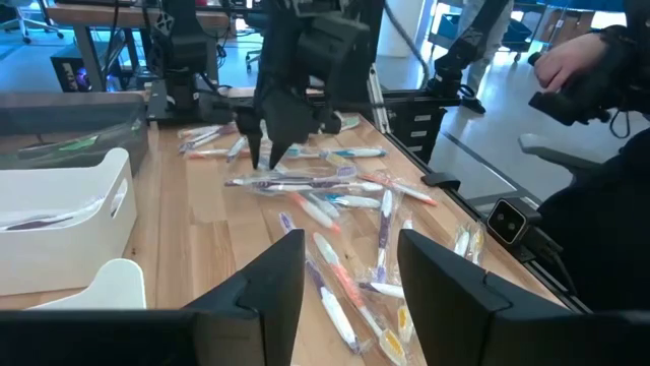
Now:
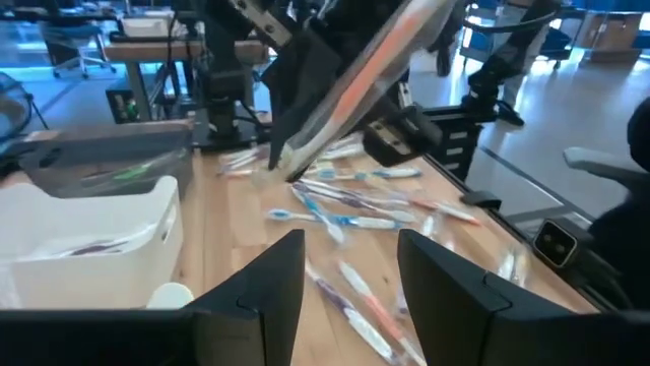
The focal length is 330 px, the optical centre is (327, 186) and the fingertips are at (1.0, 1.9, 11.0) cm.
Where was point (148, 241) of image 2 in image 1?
[93, 216]
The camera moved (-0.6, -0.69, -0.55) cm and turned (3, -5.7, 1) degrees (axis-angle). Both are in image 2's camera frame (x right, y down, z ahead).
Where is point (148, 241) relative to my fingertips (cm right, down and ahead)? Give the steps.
Same point in image 1: (93, 216)
Lens distortion: small
Without the rotation = (93, 216) rotated by (-3, 5.7, -1) degrees = (139, 235)
Shift in x = 139 - 148 = -9 px, too small to triangulate
Estimated depth ≈ 30.6 cm
Right of the camera = (x - centre x) * depth / focal length = (148 - 327) * 30.6 / 330 = -16.6 cm
Down from the camera = (y - centre y) * depth / focal length = (241 - 186) * 30.6 / 330 = 5.1 cm
From the fingertips = (right, down, depth) - fingertips = (-16.6, 5.1, 30.6) - (1.0, 1.9, 11.0) = (-17.6, 3.2, 19.6) cm
Between the fingers? no
